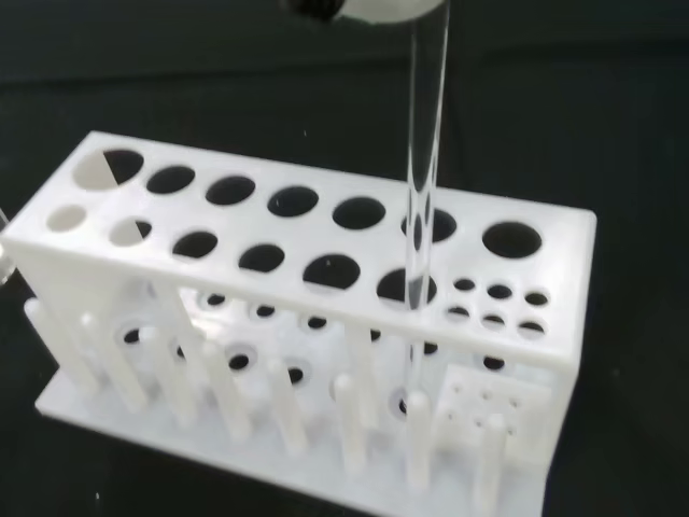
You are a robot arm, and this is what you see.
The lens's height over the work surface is 27.1 centimetres.
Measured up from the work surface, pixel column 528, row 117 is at 0.0 centimetres.
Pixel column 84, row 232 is 8.8 centimetres above the work surface.
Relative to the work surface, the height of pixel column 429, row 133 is 16.9 centimetres.
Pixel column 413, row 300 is 9.5 centimetres above the work surface.
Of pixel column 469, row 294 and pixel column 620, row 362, pixel column 469, row 294 is higher.
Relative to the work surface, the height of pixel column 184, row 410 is 1.8 centimetres.
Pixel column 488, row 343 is 8.9 centimetres above the work surface.
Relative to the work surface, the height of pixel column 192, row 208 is 8.9 centimetres.
